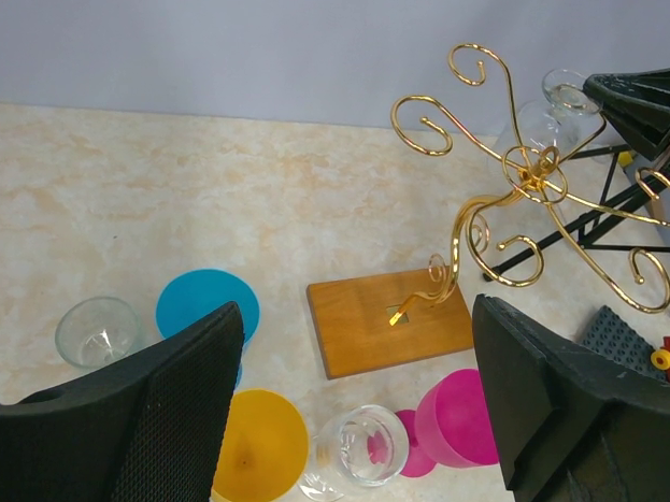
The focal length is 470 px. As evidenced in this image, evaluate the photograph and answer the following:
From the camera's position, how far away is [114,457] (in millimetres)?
72

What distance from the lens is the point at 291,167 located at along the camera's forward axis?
2.340 ft

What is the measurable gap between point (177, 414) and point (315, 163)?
654 mm

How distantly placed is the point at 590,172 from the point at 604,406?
3.128 ft

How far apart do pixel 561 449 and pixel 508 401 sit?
30 mm

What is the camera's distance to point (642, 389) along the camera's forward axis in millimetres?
73

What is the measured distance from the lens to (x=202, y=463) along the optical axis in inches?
4.37

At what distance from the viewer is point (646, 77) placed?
1.238ft

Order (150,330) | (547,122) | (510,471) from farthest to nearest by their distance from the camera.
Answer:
(150,330)
(547,122)
(510,471)

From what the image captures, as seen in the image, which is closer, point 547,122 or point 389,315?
point 547,122

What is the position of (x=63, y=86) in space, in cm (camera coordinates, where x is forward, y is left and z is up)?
(64.5, 36.6, 22.3)

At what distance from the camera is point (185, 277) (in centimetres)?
41.2

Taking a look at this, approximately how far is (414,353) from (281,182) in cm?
31.2

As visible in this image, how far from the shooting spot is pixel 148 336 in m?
0.538

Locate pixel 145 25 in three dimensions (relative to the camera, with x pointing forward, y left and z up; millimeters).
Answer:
(588, 235, 281)

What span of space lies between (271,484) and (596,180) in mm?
830

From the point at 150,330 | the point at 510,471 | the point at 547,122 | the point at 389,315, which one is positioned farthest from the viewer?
the point at 389,315

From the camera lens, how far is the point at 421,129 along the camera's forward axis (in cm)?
82.2

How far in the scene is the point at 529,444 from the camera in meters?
0.099

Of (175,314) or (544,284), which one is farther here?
(544,284)

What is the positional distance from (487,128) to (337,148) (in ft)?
1.005

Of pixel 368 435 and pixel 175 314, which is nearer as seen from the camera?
pixel 368 435

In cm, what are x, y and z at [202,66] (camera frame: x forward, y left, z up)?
(65.1, 18.2, 25.6)
